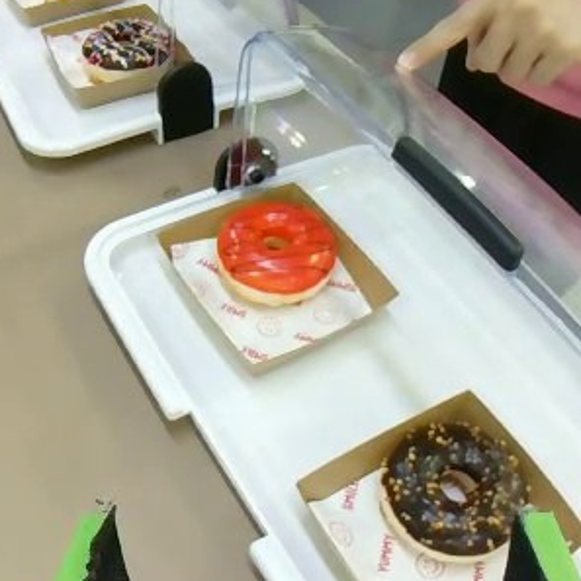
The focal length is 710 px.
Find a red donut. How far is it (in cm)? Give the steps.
Pixel: (276, 249)
Edge pixels: (218, 244), (335, 255)
Span in the image = √((335 − 218)² + (255 − 244)²) = 118 px
True span ≈ 8.8 cm
Depth = focal length × true span / span in the image = 710 × 8.8 / 118 = 52.9 cm
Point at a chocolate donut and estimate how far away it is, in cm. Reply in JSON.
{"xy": [454, 490], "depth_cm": 42.8}
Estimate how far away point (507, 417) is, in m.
0.498
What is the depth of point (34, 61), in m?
0.708
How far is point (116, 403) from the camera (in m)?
0.476
